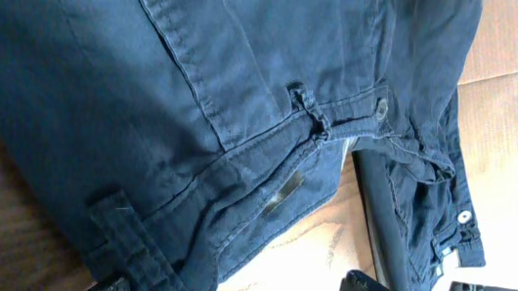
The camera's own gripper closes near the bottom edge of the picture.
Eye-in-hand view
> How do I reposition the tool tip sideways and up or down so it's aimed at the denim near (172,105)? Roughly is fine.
Translate 2 cm left and 4 cm up.
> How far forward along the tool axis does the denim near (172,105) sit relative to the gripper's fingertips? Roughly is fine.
5 cm.
